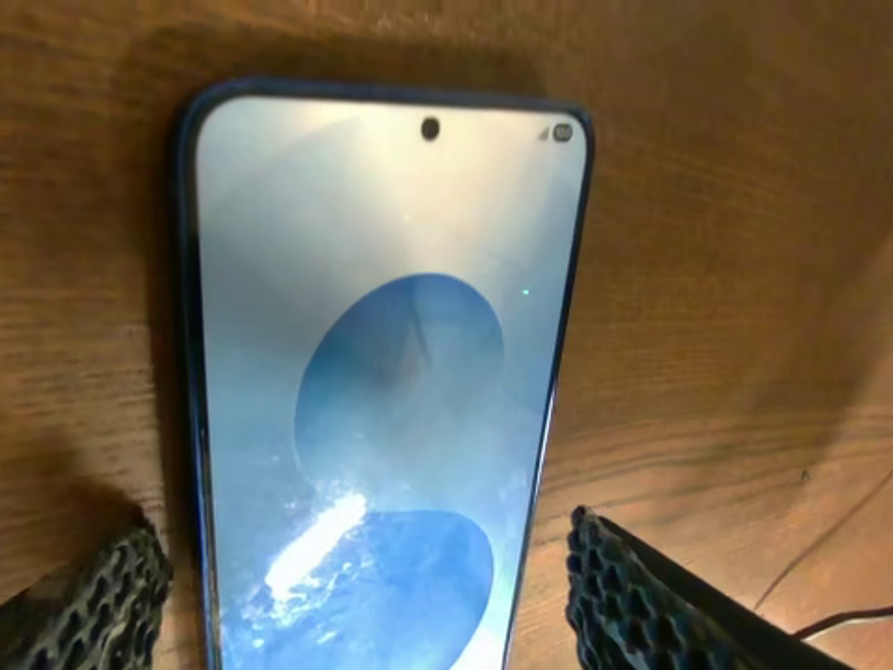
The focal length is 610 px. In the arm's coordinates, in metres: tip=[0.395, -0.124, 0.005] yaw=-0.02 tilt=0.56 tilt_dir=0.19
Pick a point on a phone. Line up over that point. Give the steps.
Phone: at (369, 605)
Where the gripper would land: (329, 511)
Gap right in the picture ≈ 0.008 m
Gap up in the picture ≈ -0.025 m
Picture right, in the arm's axes = (cos(yaw), sin(yaw)) = (cos(-0.02), sin(-0.02)) = (1.000, -0.020)
Picture up, in the arm's axes = (-sin(yaw), cos(yaw)) = (0.020, 1.000)
Move = gap right * picture right + gap up * picture up = 0.008 * (1.000, -0.020) + (-0.025) * (0.020, 1.000) = (0.007, -0.025) m
Goal = tip + move = (0.395, -0.124) + (0.007, -0.025) = (0.402, -0.149) m
Distance to move = sqrt(0.007^2 + (-0.025)^2) = 0.026 m
Lined up before moving (within 0.02 m)? 0.026 >= 0.02, so no
